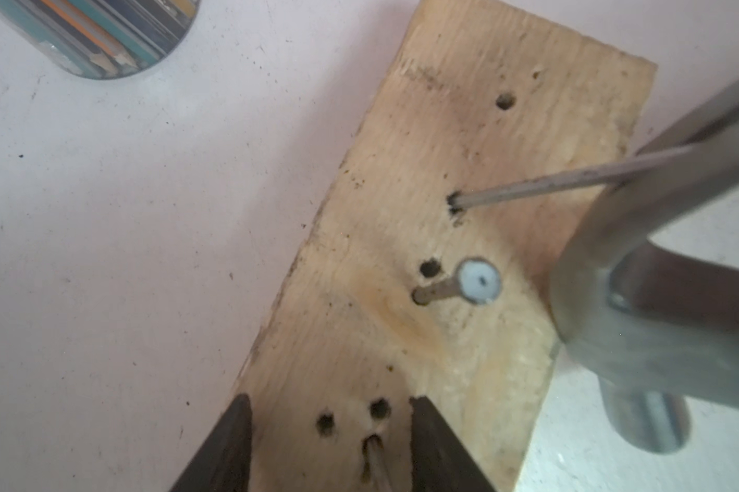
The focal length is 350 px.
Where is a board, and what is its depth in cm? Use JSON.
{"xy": [508, 99], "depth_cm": 11.4}
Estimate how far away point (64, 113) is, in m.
0.16
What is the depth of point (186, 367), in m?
0.14
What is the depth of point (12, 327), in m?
0.15
